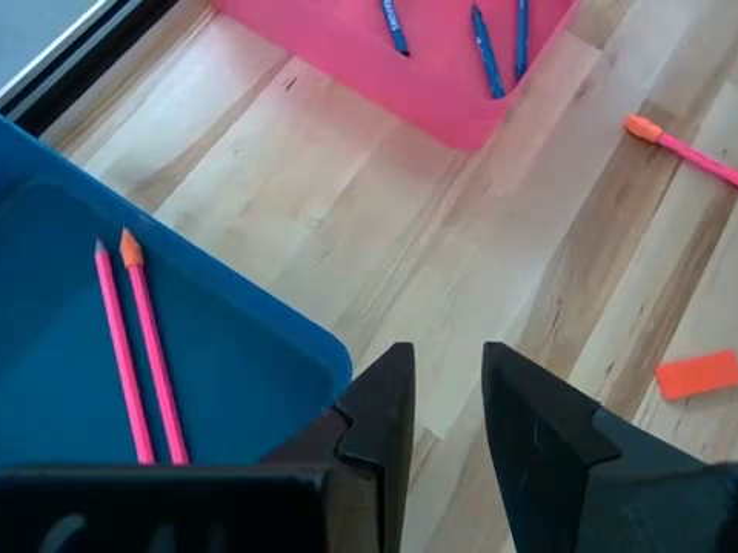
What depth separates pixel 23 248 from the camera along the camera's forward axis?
0.315 meters

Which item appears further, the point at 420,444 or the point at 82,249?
the point at 82,249

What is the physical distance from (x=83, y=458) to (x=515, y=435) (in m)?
0.276

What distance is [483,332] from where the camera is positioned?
29.6cm

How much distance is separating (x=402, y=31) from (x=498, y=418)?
0.337m

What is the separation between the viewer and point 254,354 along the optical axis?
29.4 centimetres

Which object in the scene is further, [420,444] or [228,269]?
[420,444]

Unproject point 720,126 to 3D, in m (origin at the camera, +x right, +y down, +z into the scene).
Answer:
(0.251, -0.107, 0.334)

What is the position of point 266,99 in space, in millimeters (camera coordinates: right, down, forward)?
(-69, -121, 347)

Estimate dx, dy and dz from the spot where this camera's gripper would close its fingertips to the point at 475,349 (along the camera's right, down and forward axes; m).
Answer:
(0.045, 0.023, 0.185)

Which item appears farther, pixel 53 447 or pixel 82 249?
pixel 82 249

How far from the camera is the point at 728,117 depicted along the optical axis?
13.23 inches

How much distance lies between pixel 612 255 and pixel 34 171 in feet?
1.190

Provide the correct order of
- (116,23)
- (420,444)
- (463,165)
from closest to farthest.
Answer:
1. (420,444)
2. (463,165)
3. (116,23)

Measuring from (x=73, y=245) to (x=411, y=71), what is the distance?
0.761 feet

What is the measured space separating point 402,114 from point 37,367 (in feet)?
0.878

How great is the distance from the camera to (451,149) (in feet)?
1.091

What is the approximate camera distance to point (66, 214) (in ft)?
1.055

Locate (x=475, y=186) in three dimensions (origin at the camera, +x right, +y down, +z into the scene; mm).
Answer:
(71, -59, 324)

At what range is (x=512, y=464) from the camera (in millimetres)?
82

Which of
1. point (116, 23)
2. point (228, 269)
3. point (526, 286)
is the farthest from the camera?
point (116, 23)

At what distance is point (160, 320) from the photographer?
301 millimetres

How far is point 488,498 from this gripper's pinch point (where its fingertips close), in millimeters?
196

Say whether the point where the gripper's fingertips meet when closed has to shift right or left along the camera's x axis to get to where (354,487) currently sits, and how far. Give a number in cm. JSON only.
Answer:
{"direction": "left", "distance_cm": 2.0}

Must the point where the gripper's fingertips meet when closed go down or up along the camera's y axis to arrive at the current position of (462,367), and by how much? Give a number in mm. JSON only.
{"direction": "down", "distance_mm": 34}

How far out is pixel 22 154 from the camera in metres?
0.302

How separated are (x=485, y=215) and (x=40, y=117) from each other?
29.3cm
